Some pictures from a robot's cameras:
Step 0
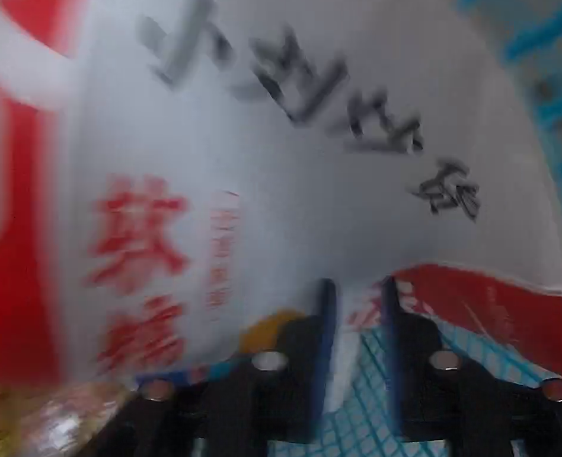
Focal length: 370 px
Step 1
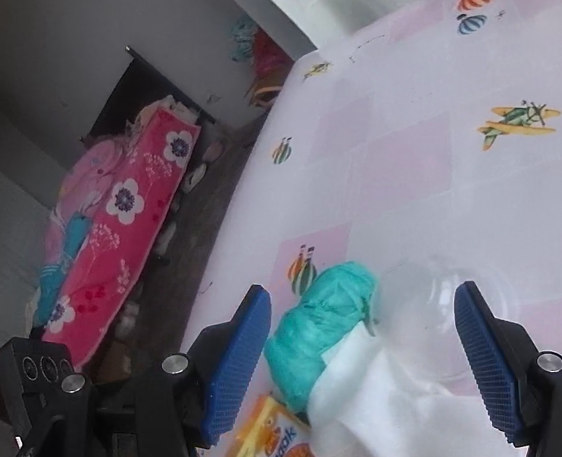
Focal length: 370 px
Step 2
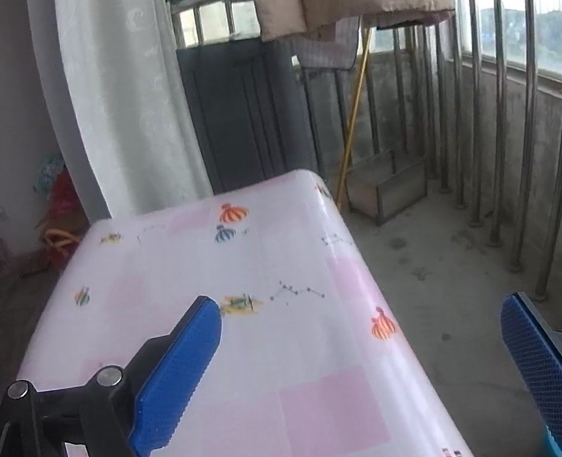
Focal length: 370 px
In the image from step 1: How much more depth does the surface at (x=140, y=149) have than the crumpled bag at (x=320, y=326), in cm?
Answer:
177.9 centimetres
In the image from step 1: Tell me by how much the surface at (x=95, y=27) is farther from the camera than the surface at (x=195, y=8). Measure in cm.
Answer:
28.9 centimetres
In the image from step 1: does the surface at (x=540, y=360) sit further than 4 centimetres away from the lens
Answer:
yes
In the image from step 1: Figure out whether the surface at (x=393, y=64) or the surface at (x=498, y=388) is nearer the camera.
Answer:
the surface at (x=498, y=388)
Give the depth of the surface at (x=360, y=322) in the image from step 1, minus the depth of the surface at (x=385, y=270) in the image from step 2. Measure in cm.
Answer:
-93.6 centimetres
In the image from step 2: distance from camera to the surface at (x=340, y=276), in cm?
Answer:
47.7 centimetres
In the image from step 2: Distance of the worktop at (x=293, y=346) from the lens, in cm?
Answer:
39.6 centimetres
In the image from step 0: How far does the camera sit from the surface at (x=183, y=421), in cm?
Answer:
7.0 centimetres
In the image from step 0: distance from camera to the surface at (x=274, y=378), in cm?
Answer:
7.2 centimetres
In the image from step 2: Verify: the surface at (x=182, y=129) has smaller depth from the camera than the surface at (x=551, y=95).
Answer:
no
